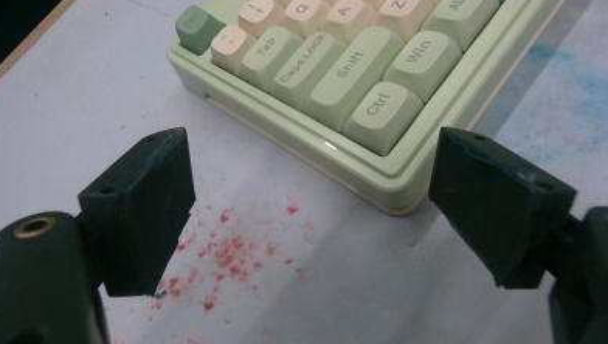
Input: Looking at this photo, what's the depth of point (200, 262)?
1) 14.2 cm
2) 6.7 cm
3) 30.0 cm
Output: 1) 14.2 cm
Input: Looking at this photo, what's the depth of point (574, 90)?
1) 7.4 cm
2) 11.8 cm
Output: 2) 11.8 cm
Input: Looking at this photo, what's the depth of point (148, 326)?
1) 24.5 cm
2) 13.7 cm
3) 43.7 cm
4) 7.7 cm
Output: 2) 13.7 cm
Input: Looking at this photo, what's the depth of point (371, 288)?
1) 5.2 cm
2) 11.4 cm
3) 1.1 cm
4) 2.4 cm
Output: 2) 11.4 cm
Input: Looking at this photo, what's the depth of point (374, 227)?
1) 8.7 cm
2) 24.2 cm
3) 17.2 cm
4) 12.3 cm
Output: 4) 12.3 cm
